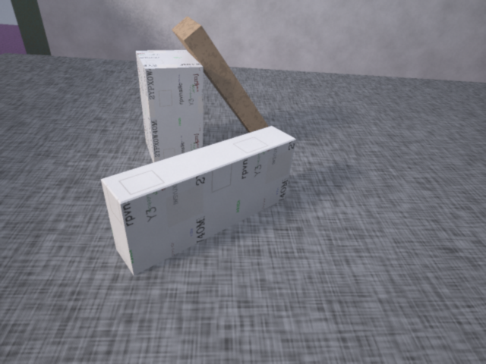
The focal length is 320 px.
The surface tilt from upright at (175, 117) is 0 degrees.
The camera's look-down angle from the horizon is 35 degrees.
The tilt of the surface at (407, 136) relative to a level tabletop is 0 degrees.
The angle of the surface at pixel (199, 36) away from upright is 0 degrees.
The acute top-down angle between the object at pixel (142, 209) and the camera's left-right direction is 40 degrees.
